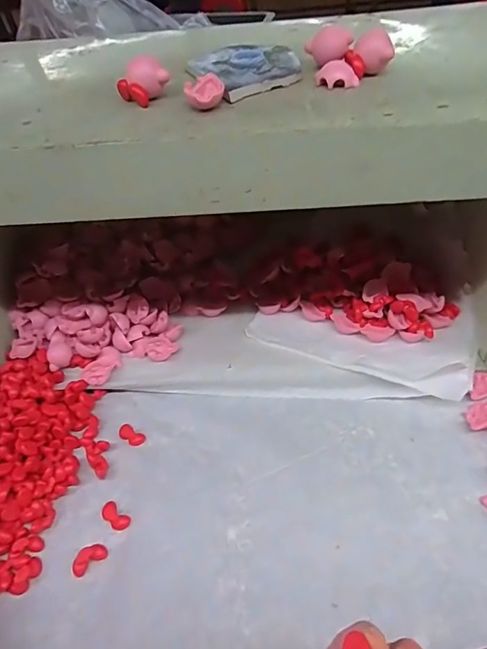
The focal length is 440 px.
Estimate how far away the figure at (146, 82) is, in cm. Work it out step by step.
Opposite edges: (154, 58), (127, 101)
True span ≈ 3.8 cm
Span in the image = √((154 - 127)² + (101 - 58)²) = 51 px
Depth = focal length · true span / span in the image = 440 · 3.8 / 51 = 32.8 cm
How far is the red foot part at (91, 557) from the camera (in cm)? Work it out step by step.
Opposite edges: (72, 572), (105, 546)
True span ≈ 3.8 cm
Span in the image = √((105 - 72)² + (572 - 546)²) = 42 px
Depth = focal length · true span / span in the image = 440 · 3.8 / 42 = 39.8 cm
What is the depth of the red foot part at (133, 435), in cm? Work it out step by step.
Opposite edges: (120, 427), (143, 443)
True span ≈ 3.0 cm
Span in the image = √((143 - 120)² + (443 - 427)²) = 28 px
Depth = focal length · true span / span in the image = 440 · 3.0 / 28 = 47.1 cm
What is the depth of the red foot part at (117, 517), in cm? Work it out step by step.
Opposite edges: (103, 505), (127, 528)
True span ≈ 3.1 cm
Span in the image = √((127 - 103)² + (528 - 505)²) = 33 px
Depth = focal length · true span / span in the image = 440 · 3.1 / 33 = 41.3 cm
